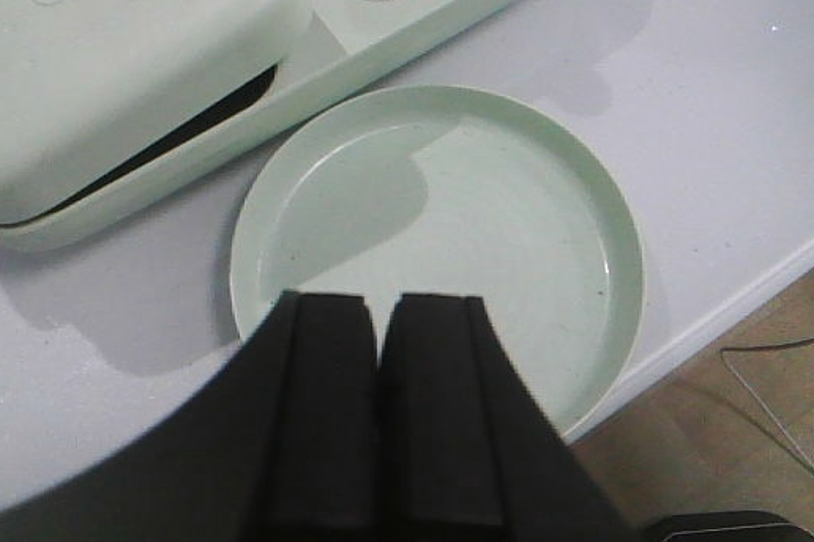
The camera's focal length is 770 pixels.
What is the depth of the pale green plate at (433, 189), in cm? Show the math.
Actual size ≈ 18.2 cm
Edge pixels: (256, 181), (643, 297)
Size in pixels = √((643 − 256)² + (297 − 181)²) = 404 px
Distance = focal length × actual size / size in pixels = 770 × 18.2 / 404 = 34.7 cm
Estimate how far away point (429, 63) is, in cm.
42.1
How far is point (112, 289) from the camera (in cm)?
36.5
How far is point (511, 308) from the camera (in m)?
0.348
